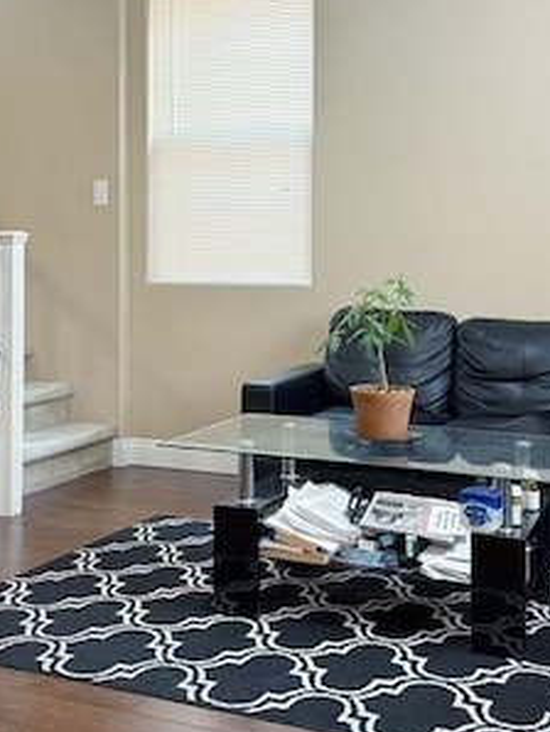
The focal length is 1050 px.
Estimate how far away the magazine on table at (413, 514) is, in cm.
312.9
